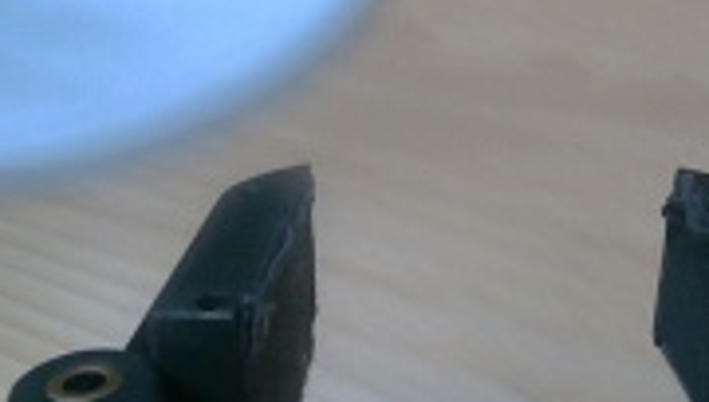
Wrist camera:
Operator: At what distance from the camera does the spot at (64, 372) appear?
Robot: Looks like 0.073 meters.
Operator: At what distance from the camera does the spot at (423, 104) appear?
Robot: Looks like 0.264 meters.
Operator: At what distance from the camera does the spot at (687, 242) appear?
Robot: Looks like 0.091 meters.
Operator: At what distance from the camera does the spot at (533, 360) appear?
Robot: Looks like 0.192 meters.
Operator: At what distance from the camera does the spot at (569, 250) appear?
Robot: Looks like 0.214 meters.
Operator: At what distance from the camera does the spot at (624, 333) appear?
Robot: Looks like 0.193 meters.
